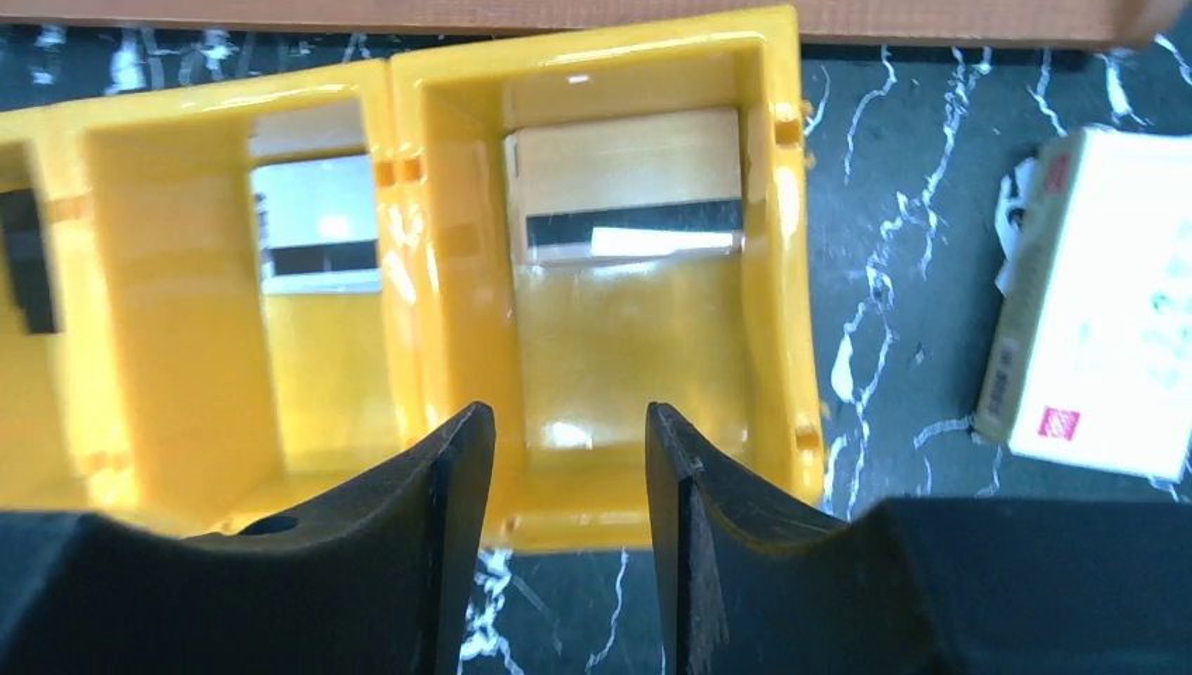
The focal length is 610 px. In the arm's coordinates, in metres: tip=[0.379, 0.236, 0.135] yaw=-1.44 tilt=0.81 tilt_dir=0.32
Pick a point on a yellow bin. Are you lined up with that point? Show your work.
Yellow bin: pixel (803, 281)
Where the gripper would land, going straight down: (625, 362)
Gap right in the picture ≈ 0.061 m
Gap up in the picture ≈ 0.032 m
Picture right, in the arm's axes = (cos(yaw), sin(yaw)) = (cos(-1.44), sin(-1.44)) = (0.130, -0.991)
Picture up, in the arm's axes = (-sin(yaw), cos(yaw)) = (0.991, 0.130)
Move = gap right × picture right + gap up × picture up = 0.061 × (0.130, -0.991) + 0.032 × (0.991, 0.130) = (0.040, -0.056) m
Target = tip + move = (0.379, 0.236) + (0.040, -0.056) = (0.419, 0.180) m
Length of the move = √(0.040² + (-0.056)²) = 0.069 m
Lined up (within 0.02 m)? 0.069 ≥ 0.02, so no
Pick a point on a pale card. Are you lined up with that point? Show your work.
Pale card: pixel (316, 225)
Where the gripper would land, going straight down: (625, 362)
Gap right in the picture ≈ -0.134 m
Gap up in the picture ≈ 0.060 m
Picture right, in the arm's axes = (cos(yaw), sin(yaw)) = (cos(-1.44), sin(-1.44)) = (0.130, -0.991)
Picture up, in the arm's axes = (-sin(yaw), cos(yaw)) = (0.991, 0.130)
Move = gap right × picture right + gap up × picture up = -0.134 × (0.130, -0.991) + 0.060 × (0.991, 0.130) = (0.042, 0.141) m
Target = tip + move = (0.379, 0.236) + (0.042, 0.141) = (0.421, 0.377) m
Length of the move = √(0.042² + 0.141²) = 0.147 m
Lined up (within 0.02 m)? 0.147 ≥ 0.02, so no
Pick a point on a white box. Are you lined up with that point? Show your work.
White box: pixel (1109, 297)
Where the gripper would land, going straight down: (625, 362)
Gap right in the picture ≈ 0.166 m
Gap up in the picture ≈ 0.028 m
Picture right, in the arm's axes = (cos(yaw), sin(yaw)) = (cos(-1.44), sin(-1.44)) = (0.130, -0.991)
Picture up, in the arm's axes = (-sin(yaw), cos(yaw)) = (0.991, 0.130)
Move = gap right × picture right + gap up × picture up = 0.166 × (0.130, -0.991) + 0.028 × (0.991, 0.130) = (0.049, -0.161) m
Target = tip + move = (0.379, 0.236) + (0.049, -0.161) = (0.428, 0.075) m
Length of the move = √(0.049² + (-0.161)²) = 0.168 m
Lined up (within 0.02 m)? 0.168 ≥ 0.02, so no
